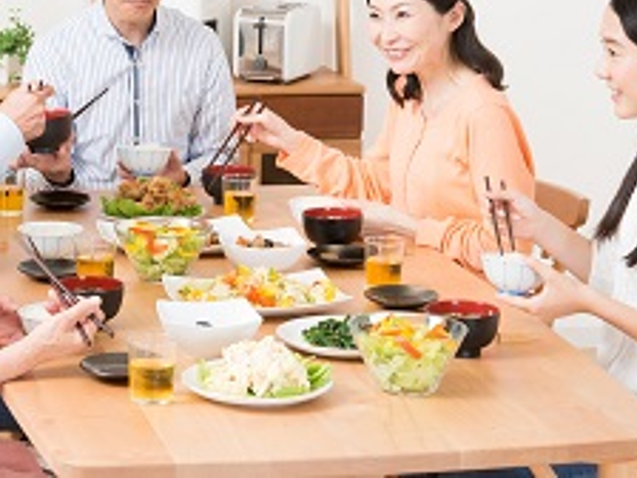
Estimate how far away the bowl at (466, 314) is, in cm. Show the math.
Edges: (425, 310), (499, 310)
Actual size ≈ 11.4 cm
Size in the image = 499 - 425 = 74 px
Focal length ≈ 2210 px
Distance from the camera = focal length · actual size / size in the image = 2210 · 11.4 / 74 = 340.5 cm
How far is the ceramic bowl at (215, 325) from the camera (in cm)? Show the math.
Edges: (158, 322), (262, 321)
Actual size ≈ 16.2 cm
Size in the image = √((262 - 158)² + (322 - 321)²) = 104 px
Distance from the camera = focal length · actual size / size in the image = 2210 · 16.2 / 104 = 344.2 cm
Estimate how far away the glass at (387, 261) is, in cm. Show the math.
Edges: (384, 234), (384, 285)
Actual size ≈ 9.1 cm
Size in the image = 285 - 234 = 51 px
Distance from the camera = focal length · actual size / size in the image = 2210 · 9.1 / 51 = 394.3 cm
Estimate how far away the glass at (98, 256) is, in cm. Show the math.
Edges: (95, 235), (95, 276)
Actual size ≈ 6.9 cm
Size in the image = 276 - 235 = 41 px
Distance from the camera = focal length · actual size / size in the image = 2210 · 6.9 / 41 = 371.9 cm
